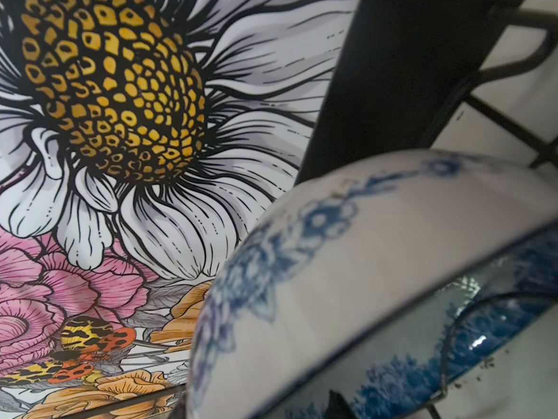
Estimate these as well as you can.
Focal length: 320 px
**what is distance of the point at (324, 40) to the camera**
17.5 centimeters

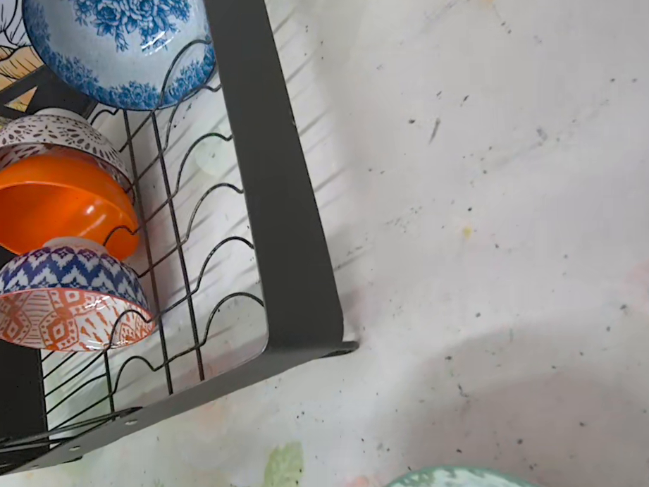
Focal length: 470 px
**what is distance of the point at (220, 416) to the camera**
31.8 centimeters

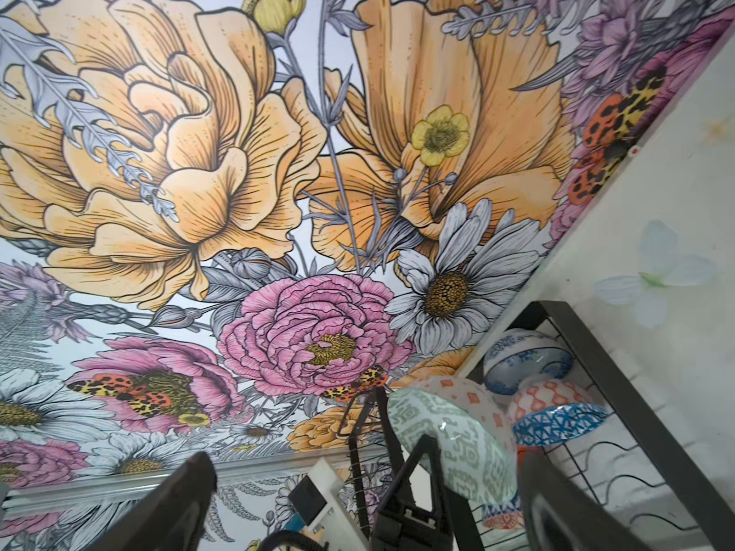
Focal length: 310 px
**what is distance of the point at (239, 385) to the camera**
58.4 centimeters

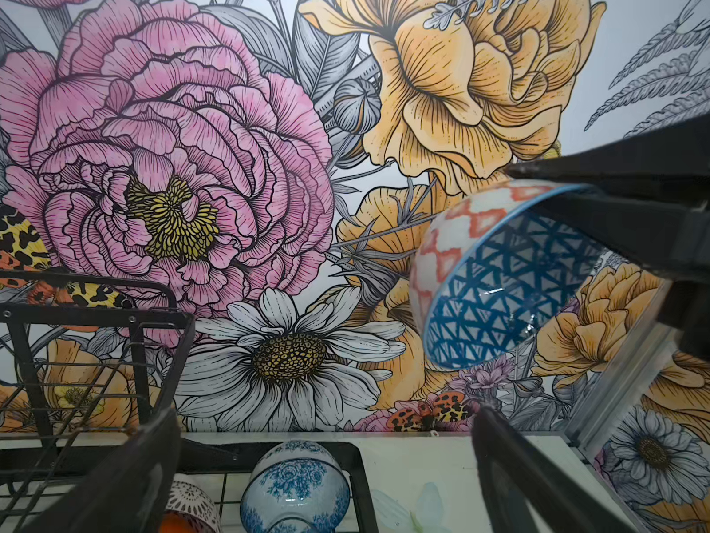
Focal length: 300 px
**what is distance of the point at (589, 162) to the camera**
13.5 centimeters

